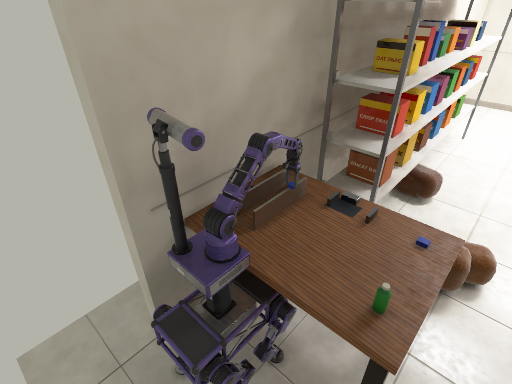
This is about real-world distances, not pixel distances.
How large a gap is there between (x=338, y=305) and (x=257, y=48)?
133.4cm

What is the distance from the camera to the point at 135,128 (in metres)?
1.301

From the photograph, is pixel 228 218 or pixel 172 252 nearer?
pixel 228 218

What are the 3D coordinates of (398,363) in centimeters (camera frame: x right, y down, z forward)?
(48.5, 58.3, 104.2)

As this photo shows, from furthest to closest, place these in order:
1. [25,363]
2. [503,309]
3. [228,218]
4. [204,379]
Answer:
[503,309]
[25,363]
[204,379]
[228,218]

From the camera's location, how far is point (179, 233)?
1.256 meters

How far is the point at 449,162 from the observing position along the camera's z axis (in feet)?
12.488

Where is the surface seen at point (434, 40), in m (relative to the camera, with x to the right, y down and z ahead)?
(1.380, -1.171, 2.369)

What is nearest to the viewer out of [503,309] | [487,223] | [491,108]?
[503,309]

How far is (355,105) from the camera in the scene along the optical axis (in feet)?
9.138

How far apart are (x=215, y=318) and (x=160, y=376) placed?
2.063ft

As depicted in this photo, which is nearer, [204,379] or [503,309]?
[204,379]

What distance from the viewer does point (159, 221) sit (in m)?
1.589

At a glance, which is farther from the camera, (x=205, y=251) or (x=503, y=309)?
(x=503, y=309)

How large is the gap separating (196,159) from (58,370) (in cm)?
145.8

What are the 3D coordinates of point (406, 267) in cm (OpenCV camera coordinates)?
(68.7, 34.5, 139.9)

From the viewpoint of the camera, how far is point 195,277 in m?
1.205

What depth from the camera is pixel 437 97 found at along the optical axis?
2782mm

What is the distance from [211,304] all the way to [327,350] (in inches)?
35.11

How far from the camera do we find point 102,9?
41.39 inches

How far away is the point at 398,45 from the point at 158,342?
225.6cm

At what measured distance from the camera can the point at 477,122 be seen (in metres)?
4.921

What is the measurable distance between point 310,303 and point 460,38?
116.64 inches
